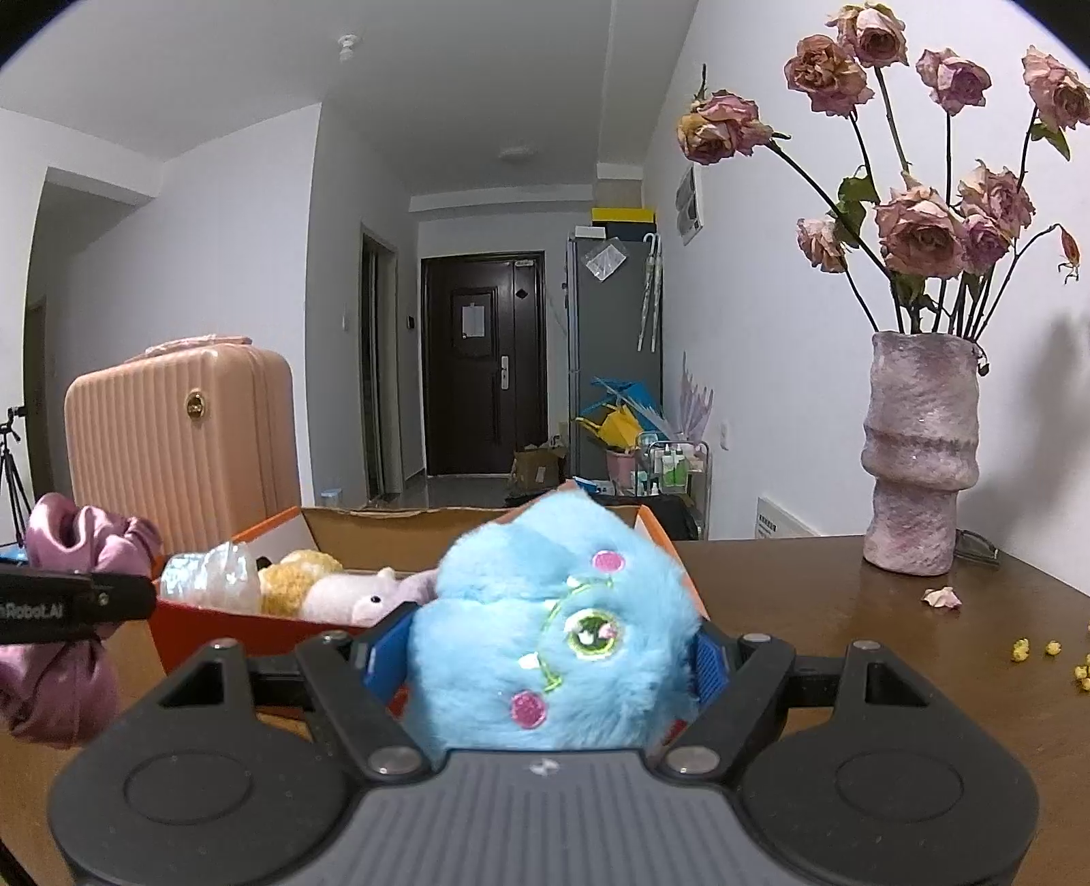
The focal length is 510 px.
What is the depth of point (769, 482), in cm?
135.4
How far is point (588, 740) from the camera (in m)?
0.095
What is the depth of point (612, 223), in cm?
279.8
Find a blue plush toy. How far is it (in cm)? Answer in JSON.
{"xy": [552, 634], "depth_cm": 10.8}
